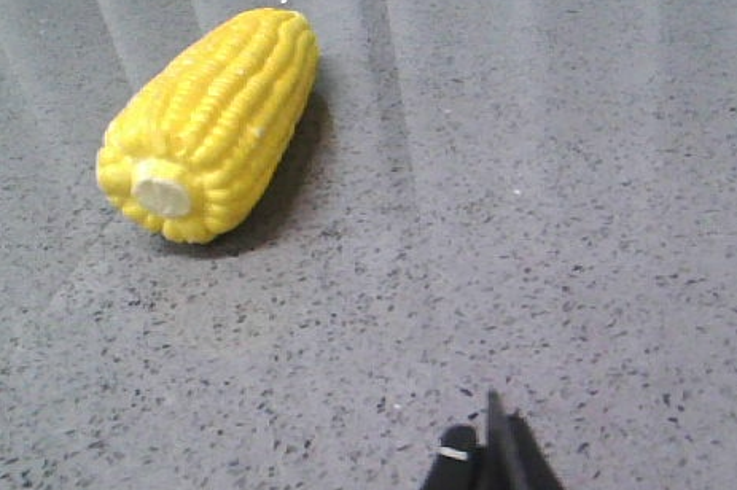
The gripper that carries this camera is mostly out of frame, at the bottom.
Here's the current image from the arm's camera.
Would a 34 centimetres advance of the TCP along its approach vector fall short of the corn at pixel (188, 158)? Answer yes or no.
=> no
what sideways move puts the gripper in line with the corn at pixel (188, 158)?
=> left 0.091 metres
